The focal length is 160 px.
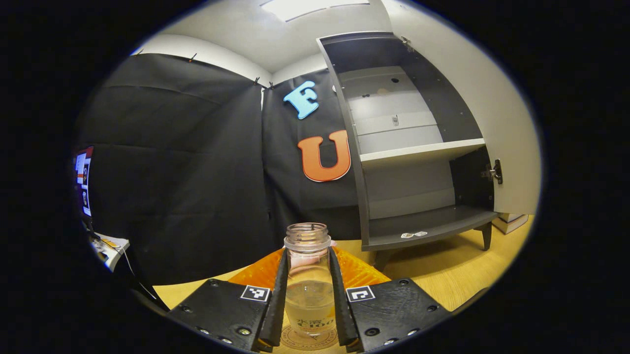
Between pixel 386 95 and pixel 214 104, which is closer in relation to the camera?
pixel 386 95

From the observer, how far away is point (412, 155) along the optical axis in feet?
0.909

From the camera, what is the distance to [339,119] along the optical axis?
833 mm

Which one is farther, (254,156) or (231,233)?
(254,156)

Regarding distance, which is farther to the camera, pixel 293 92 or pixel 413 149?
pixel 293 92

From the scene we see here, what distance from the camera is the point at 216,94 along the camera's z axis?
28.52 inches

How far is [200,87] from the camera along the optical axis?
60.6cm

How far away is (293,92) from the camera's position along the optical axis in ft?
3.300

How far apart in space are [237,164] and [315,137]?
1.566ft

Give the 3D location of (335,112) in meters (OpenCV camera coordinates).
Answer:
(0.131, -0.442, 0.854)

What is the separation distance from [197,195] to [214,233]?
244 mm

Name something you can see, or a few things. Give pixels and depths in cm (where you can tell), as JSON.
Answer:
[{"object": "round brown coaster", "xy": [290, 340]}, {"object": "dark cabinet", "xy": [418, 147], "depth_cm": 25.7}, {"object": "screen", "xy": [84, 179]}]

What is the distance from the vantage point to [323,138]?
2.780 feet

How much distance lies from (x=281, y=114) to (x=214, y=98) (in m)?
0.488

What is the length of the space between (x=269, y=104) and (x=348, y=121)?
3.139 ft

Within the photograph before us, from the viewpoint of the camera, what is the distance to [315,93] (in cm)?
94.1

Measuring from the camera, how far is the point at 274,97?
3.450ft

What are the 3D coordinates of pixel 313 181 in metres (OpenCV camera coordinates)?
(-0.001, 0.019, 0.834)
